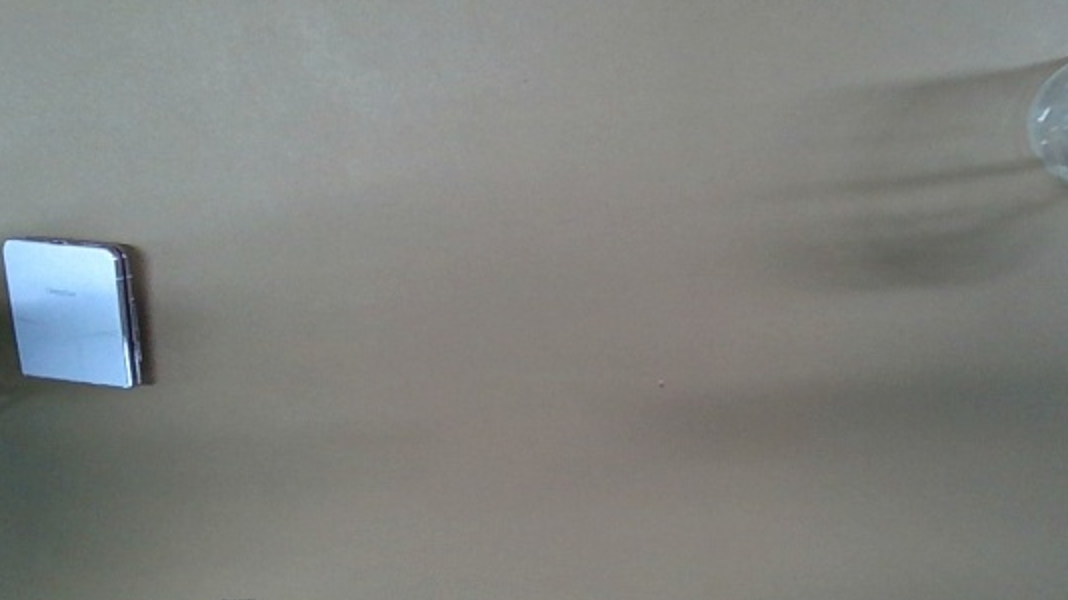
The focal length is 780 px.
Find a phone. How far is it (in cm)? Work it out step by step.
Position in the image: (75, 321)
Endpoints: (65, 241), (79, 381)
Apparent size = sqrt((79 - 65)^2 + (381 - 241)^2) = 141 px
True size: about 8.5 cm
Distance from the camera = focal length * true size / apparent size = 780 * 8.5 / 141 = 47.0 cm
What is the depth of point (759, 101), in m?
0.388
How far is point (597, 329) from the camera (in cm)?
43.1
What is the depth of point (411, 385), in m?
0.456
